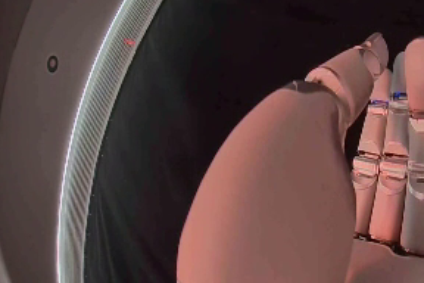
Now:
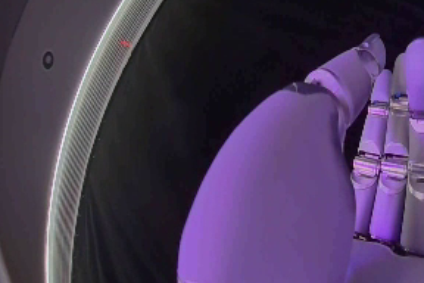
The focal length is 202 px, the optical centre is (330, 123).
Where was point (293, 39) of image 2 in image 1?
[298, 24]
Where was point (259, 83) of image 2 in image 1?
[266, 70]
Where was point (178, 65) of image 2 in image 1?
[184, 59]
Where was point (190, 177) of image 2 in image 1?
[199, 169]
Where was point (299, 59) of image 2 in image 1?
[305, 45]
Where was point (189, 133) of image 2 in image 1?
[196, 125]
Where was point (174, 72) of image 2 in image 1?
[180, 66]
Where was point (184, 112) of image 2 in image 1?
[191, 105]
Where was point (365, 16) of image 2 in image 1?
out of view
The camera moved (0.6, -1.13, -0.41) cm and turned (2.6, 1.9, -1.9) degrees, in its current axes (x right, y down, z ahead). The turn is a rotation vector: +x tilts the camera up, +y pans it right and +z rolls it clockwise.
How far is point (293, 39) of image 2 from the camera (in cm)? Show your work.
Match in image 1: (298, 24)
Lens distortion: too large to triangulate
Depth by eye: about 71.3 cm
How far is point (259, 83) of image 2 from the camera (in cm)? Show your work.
Match in image 1: (266, 70)
Lens distortion: too large to triangulate
Depth by eye: about 67.1 cm
